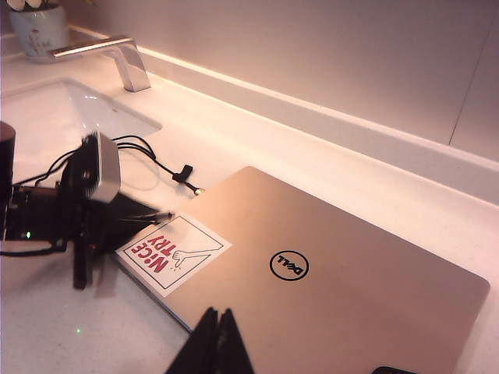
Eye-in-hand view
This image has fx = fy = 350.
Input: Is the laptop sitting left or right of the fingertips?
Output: right
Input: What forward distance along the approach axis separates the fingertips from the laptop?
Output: 0.172 metres
